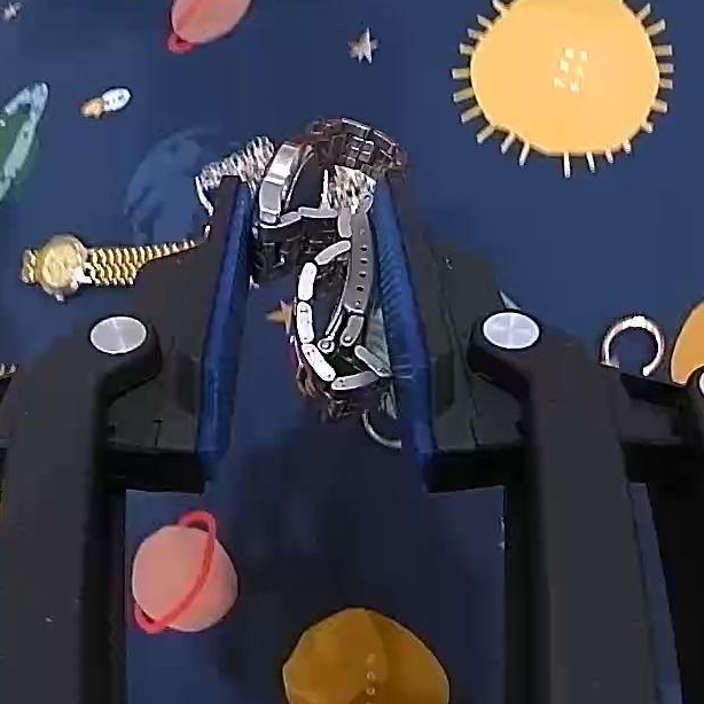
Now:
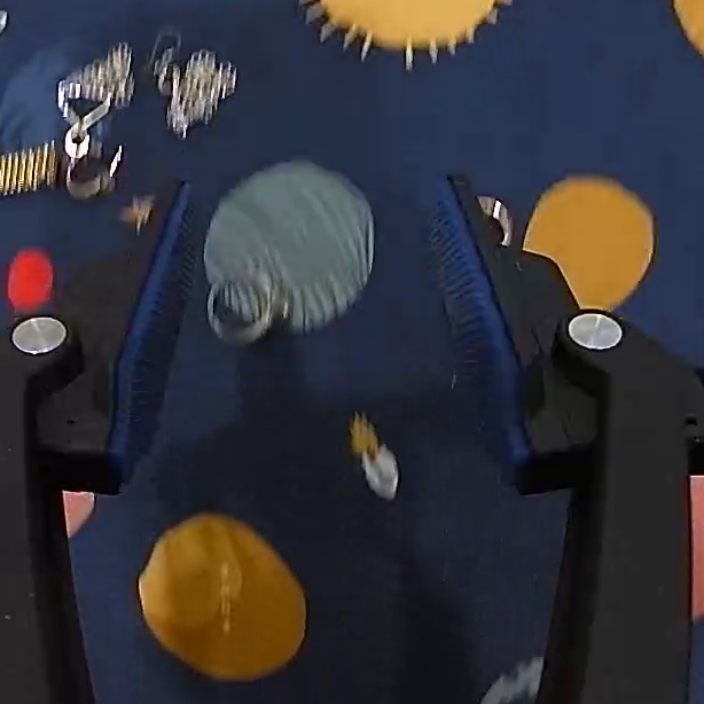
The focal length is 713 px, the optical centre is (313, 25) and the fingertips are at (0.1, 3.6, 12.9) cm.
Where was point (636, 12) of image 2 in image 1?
out of view
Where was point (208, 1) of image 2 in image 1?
[353, 92]
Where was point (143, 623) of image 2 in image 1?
[285, 702]
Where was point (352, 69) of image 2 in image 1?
[510, 175]
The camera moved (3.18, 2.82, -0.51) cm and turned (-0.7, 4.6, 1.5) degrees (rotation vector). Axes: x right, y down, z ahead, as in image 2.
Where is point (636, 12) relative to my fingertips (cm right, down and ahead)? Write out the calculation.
Same point in image 1: out of view, so can't triangulate
Depth ≈ 19.6 cm
Right of the camera ≈ 9.6 cm
Down from the camera ≈ -0.4 cm
From the fingertips = (right, down, depth) - fingertips = (9.6, -0.4, 19.6) - (0.1, 3.6, 12.9) = (9.5, -4.0, 6.7) cm
Would closing now pinch that exact spot? no
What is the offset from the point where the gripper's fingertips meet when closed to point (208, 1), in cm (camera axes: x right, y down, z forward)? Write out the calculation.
Same point in image 1: (353, 92)
Lens distortion: small
Without the rotation = (353, 92) rotated by (0.7, -4.6, -1.5) degrees = (297, 83)
Disparity in x = 297 - 208 = 89 px
Pixels from centre = 297 - 313 = -16 px
Depth = (focal length * move right - pixels from centre * move ahead) / disparity = (713 * 3.18 - (-16) * (-0.51)) / 89 = (2267.34 - 8.16) / 89 = 2259.18 / 89 = 25.4 cm
Right of the camera = (x - centre x) * depth / focal length = (208 - 313) * 25.4 / 713 = -3.7 cm
Down from the camera = (y - centre y) * depth / focal length = (1 - 25) * 25.4 / 713 = -0.9 cm
From the fingertips = (right, down, depth) - fingertips = (-3.7, -0.9, 25.4) - (0.1, 3.6, 12.9) = (-3.8, -4.5, 12.5) cm
Would closing now pinch that exact spot? no
